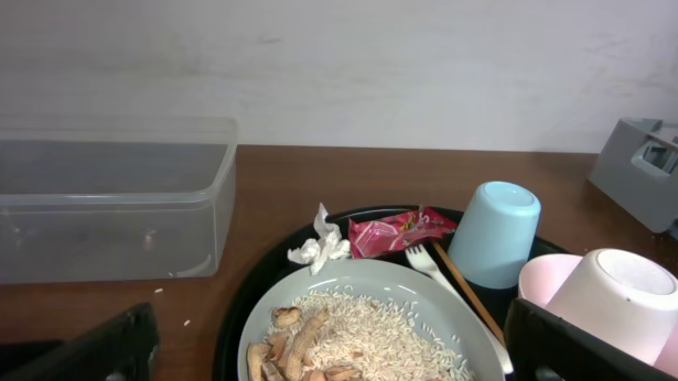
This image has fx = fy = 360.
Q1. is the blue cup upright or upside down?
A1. it's upside down, with its base facing up.

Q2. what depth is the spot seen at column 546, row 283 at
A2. ~30.7 centimetres.

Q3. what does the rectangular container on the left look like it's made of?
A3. it looks like clear plastic.

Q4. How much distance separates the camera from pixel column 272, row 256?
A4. ~34.4 centimetres.

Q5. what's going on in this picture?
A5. a plate of rice and peanut shells sits on a black tray on a brown table, along with a fork, a red wrapper, a tissue and some cups, with a clear container to the left and a grey object to the right.

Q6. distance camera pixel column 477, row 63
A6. ~58.2 centimetres.

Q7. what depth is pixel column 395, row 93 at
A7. ~59.5 centimetres.

